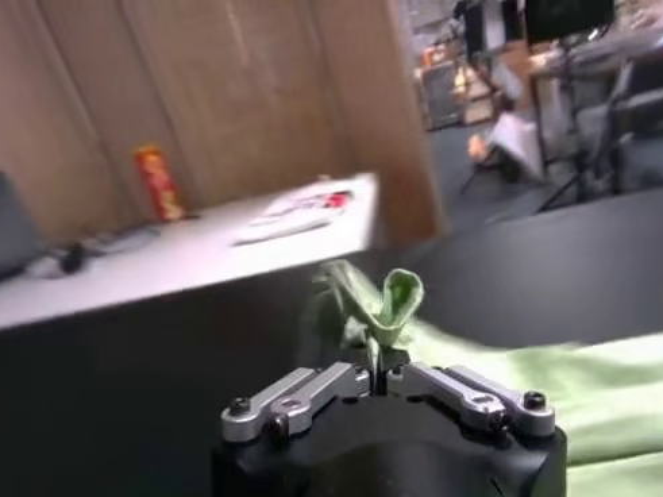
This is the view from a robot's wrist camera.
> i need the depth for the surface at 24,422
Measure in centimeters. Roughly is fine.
47 cm
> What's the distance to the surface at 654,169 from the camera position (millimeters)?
2650 mm
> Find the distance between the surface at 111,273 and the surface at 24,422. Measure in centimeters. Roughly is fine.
50 cm
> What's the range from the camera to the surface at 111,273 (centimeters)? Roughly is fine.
94 cm
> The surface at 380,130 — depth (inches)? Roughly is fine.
45 in
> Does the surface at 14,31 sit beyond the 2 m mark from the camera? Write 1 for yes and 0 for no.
0
